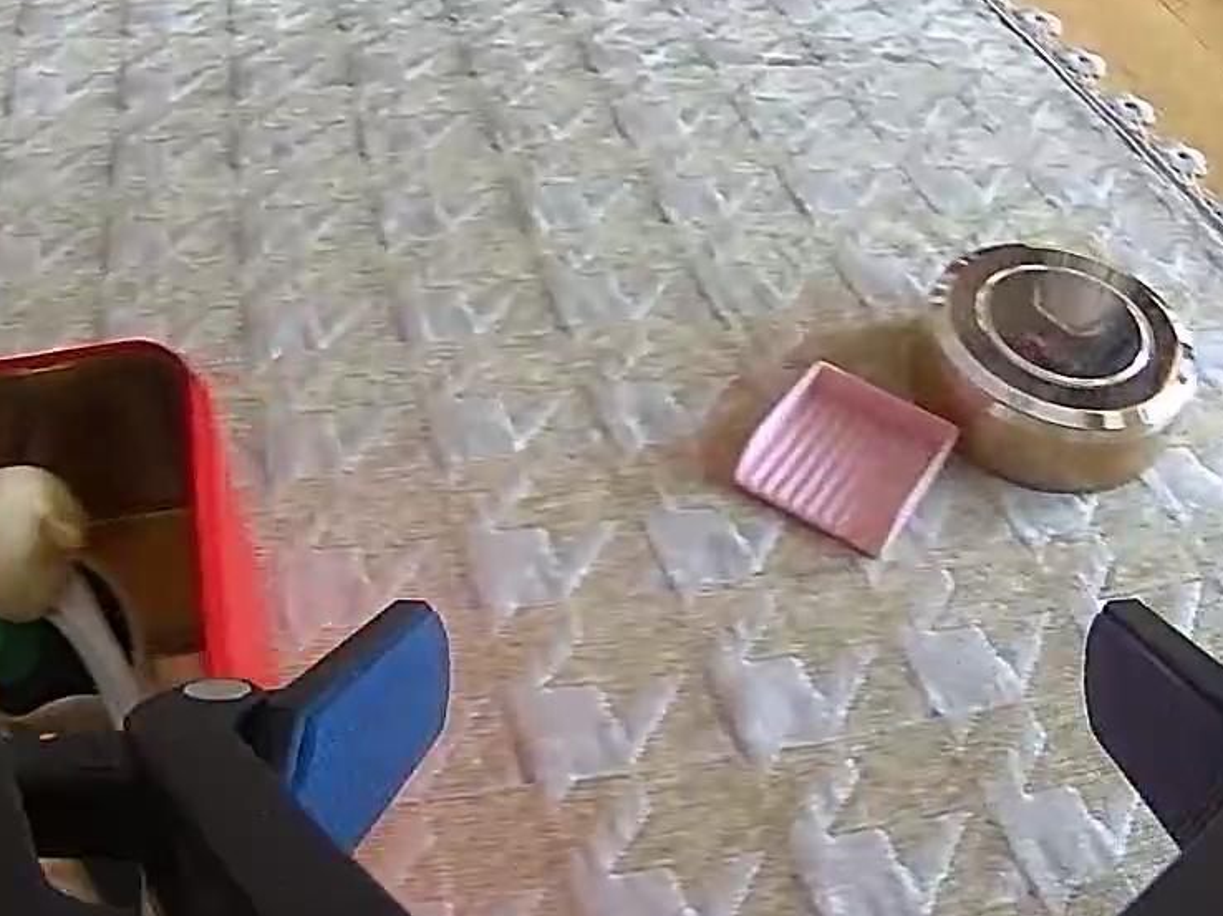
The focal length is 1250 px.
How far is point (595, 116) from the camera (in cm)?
41.9
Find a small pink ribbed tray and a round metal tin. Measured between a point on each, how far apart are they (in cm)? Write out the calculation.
Small pink ribbed tray: at (845, 456), depth ≈ 31.2 cm
Round metal tin: at (1061, 365), depth ≈ 31.5 cm
Offset in the image plane ≈ 6.0 cm
Depth offset = 31.5 − 31.2 = 0.3 cm
Distance = √(offset in the image plane² + depth offset²) = √(6.0² + 0.3²) = 6.0 cm
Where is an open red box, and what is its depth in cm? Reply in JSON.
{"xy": [121, 414], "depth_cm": 23.5}
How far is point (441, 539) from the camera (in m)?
0.281
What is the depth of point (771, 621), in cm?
27.4
